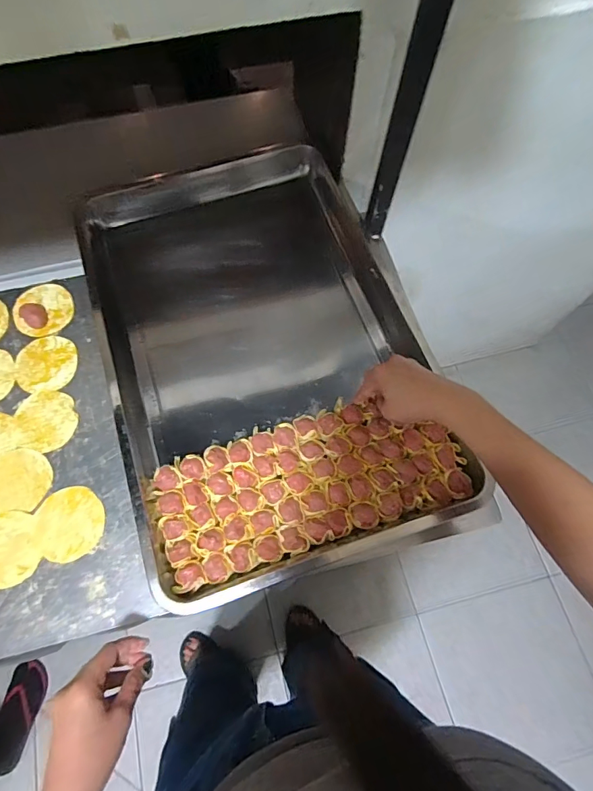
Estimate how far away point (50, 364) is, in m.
0.59
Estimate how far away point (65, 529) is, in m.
0.51
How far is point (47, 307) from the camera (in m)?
0.61
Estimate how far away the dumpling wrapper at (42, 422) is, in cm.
56.6
